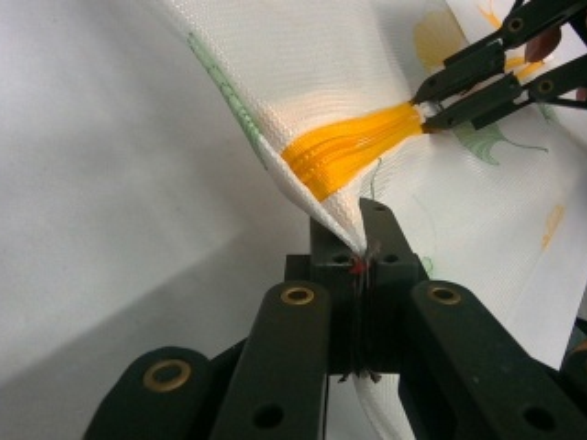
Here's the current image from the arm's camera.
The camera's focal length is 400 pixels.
Is the zipper at (347, 145) less than 0.3 metres out from the lens?
1: Yes
2: No

1

From the camera, how far is the spot at (569, 180)?
1: 0.273 metres
2: 0.998 metres
3: 0.522 metres

1

In terms of distance to the camera, which is greater: the spot at (287, 52) or the spot at (375, 28)?
1: the spot at (375, 28)
2: the spot at (287, 52)

1

Can you measure the spot at (375, 28) to the zipper at (347, 145)?
1: 0.175 metres
2: 0.042 metres
3: 0.086 metres
4: 0.357 metres

3

Which one's nearer, the spot at (329, 281) or the spot at (342, 26)?
1: the spot at (329, 281)
2: the spot at (342, 26)

1

Depth of the spot at (241, 224) from the viewer?
1: 0.118 metres
2: 0.538 metres
3: 1.149 metres
4: 0.252 metres

1

How long would a straight line from the spot at (241, 224) to the spot at (287, 52) be?
1: 0.081 metres
2: 0.047 metres

1

